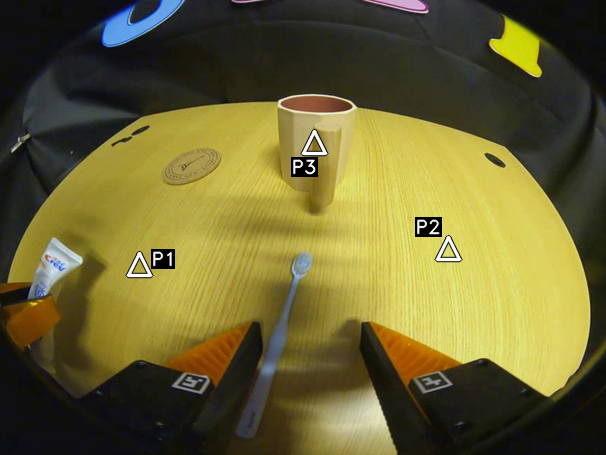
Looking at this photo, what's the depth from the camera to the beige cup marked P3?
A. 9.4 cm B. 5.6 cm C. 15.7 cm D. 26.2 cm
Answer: C.
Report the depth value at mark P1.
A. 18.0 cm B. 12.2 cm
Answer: A.
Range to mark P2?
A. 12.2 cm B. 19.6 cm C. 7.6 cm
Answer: B.
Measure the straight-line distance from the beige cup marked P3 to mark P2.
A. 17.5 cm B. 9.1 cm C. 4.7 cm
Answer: A.
